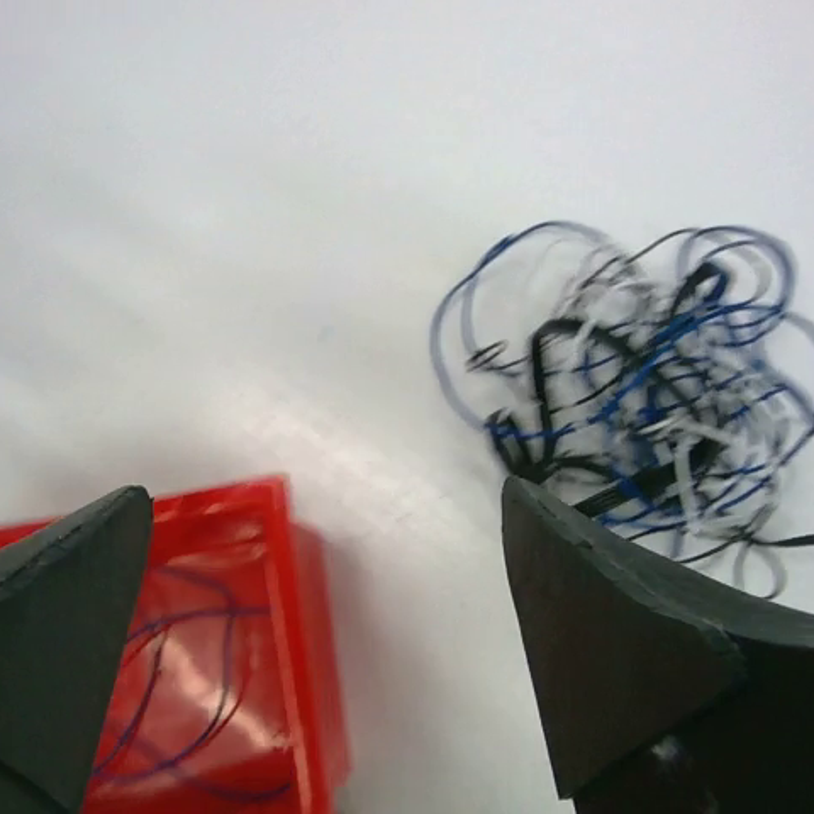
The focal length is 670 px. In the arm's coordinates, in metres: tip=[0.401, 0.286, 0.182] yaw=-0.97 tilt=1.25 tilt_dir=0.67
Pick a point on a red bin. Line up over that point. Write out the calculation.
Red bin: at (226, 721)
Going straight down, the gripper lands at: (408, 581)
Error right in the image ≈ -0.081 m
Error up in the image ≈ -0.056 m
Image right, in the arm's axes = (cos(yaw), sin(yaw)) = (cos(-0.97), sin(-0.97)) = (0.565, -0.825)
Image up, in the arm's axes = (-sin(yaw), cos(yaw)) = (0.825, 0.565)
Move = error right * image right + error up * image up = -0.081 * (0.565, -0.825) + (-0.056) * (0.825, 0.565) = (-0.092, 0.035) m
Target = tip + move = (0.401, 0.286) + (-0.092, 0.035) = (0.309, 0.321) m
Distance to move = sqrt((-0.092)^2 + 0.035^2) = 0.098 m
Lined up to begin with (within 0.02 m)? 0.098 >= 0.02, so no
